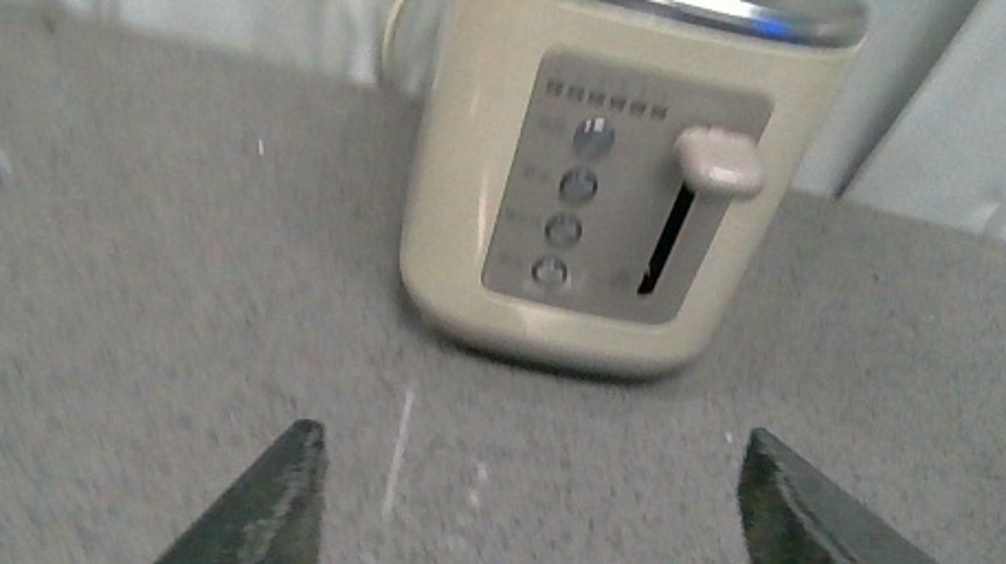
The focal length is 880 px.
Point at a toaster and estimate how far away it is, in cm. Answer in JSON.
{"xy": [651, 42], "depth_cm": 29.4}
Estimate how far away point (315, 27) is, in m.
0.602
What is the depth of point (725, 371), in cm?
43.2
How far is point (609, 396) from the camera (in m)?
0.400
